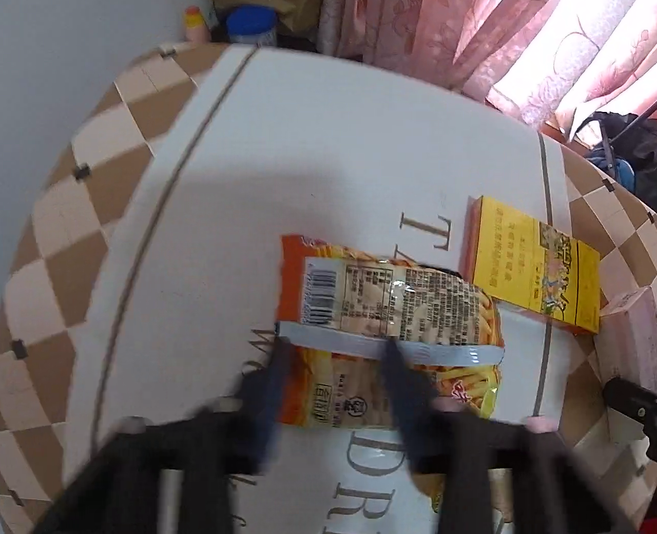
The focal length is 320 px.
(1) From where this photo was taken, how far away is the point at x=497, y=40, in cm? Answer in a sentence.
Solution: In this image, the depth of the point at x=497, y=40 is roughly 49.9 centimetres.
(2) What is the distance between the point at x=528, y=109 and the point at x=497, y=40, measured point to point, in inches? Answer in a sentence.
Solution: The estimated distance from the point at x=497, y=40 to the point at x=528, y=109 is 10.1 inches.
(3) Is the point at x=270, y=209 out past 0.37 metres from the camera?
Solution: no
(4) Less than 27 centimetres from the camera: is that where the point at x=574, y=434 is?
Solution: yes
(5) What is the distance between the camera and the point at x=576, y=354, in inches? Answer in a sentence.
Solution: From where the picture was taken, the point at x=576, y=354 is about 5.7 inches away.
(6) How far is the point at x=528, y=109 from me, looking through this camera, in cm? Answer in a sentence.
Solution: In this image, the depth of the point at x=528, y=109 is roughly 66.9 centimetres.
